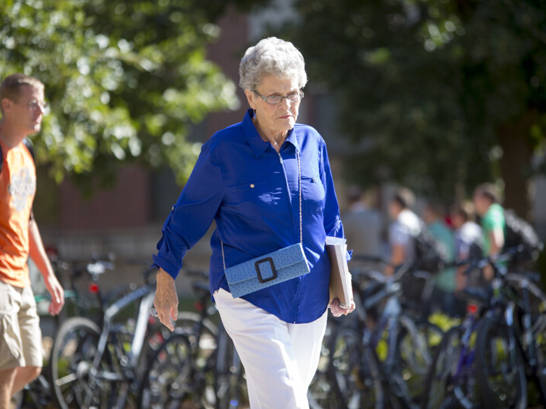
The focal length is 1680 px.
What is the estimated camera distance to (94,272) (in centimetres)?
1239

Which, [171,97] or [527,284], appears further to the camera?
[171,97]

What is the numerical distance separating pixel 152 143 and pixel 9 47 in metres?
9.16

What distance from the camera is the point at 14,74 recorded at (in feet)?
29.0

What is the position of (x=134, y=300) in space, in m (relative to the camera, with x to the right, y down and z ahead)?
(-1.07, 0.74, 12.98)

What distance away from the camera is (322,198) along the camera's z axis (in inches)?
279

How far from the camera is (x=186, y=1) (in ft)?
73.3

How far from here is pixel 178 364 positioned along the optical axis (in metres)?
12.3

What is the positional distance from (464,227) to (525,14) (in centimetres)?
677

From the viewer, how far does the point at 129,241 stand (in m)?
43.4

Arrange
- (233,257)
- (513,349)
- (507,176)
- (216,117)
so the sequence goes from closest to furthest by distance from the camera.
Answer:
(233,257) < (513,349) < (507,176) < (216,117)

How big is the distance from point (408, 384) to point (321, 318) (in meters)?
6.54

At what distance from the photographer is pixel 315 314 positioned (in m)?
7.04

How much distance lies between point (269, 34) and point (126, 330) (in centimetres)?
1070

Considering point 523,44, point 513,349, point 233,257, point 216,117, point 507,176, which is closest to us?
point 233,257

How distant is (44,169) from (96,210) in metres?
21.1

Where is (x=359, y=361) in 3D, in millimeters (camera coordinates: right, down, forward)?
(651, 1182, 12628)

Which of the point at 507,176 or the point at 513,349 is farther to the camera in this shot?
the point at 507,176

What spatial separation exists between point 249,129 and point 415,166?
1464 centimetres

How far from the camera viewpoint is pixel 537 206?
47507mm

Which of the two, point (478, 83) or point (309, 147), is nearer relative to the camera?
point (309, 147)

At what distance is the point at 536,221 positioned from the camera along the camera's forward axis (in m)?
47.2

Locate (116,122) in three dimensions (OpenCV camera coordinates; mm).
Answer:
(-1362, -714, 14643)
